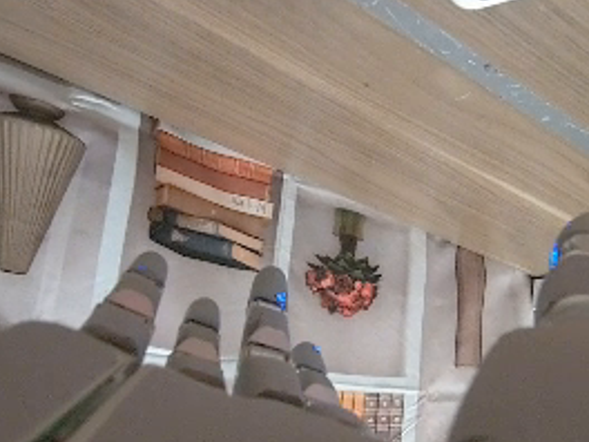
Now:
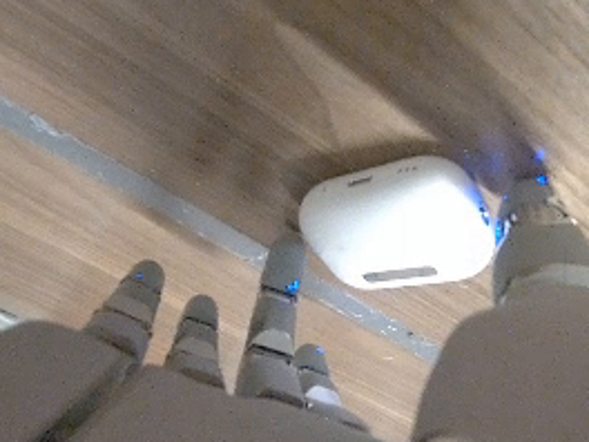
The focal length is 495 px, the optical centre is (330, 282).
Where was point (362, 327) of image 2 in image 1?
[446, 64]
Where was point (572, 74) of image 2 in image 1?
out of view
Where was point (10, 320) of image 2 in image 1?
[117, 108]
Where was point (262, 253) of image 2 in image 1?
out of view
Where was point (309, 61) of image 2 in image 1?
out of view
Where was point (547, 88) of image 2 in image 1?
out of view
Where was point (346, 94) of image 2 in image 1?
out of view
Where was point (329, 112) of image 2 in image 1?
out of view
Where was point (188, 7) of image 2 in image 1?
out of view
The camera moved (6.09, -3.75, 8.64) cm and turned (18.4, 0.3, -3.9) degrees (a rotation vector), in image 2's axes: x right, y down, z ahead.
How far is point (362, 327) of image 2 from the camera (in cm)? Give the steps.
In image 1: (446, 64)
Lens distortion: small, but non-square pixels can throw off triangulation
Estimated depth ≈ 25.4 cm
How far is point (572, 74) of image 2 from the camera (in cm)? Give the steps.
In image 1: out of view, so can't triangulate
Estimated depth ≈ 11.6 cm
